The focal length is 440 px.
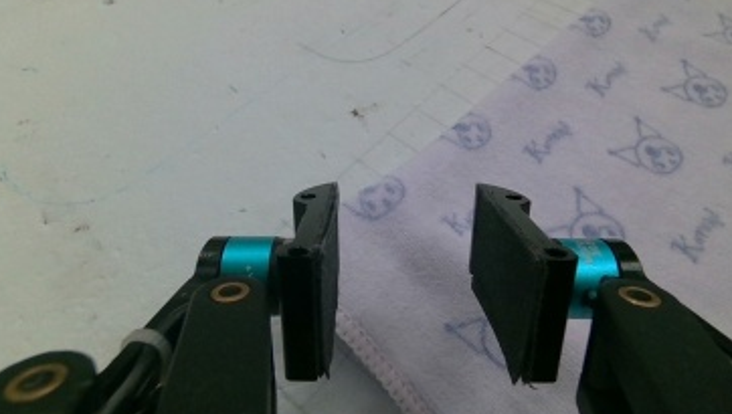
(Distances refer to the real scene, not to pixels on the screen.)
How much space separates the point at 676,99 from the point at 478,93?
0.091 metres

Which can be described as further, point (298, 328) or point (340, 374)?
point (340, 374)

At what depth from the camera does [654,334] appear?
6.2 centimetres

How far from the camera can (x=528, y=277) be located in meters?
0.078

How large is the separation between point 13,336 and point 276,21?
0.176 m

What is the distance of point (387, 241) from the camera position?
155mm

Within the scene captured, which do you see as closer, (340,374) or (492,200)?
(492,200)

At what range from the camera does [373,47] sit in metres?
0.217

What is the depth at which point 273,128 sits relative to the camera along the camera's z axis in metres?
0.186

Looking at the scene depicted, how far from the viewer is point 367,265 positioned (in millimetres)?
146

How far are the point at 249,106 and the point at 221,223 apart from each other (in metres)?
0.060

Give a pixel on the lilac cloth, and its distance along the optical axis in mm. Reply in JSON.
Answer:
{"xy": [644, 110], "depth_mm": 195}

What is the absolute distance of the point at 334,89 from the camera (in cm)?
19.9

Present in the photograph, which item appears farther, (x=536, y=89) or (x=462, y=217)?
(x=536, y=89)

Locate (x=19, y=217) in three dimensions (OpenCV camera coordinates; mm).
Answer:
(-126, 4, 158)

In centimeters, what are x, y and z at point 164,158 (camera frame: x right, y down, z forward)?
(-8.1, -2.0, 17.5)

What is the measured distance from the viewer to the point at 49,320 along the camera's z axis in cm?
13.9
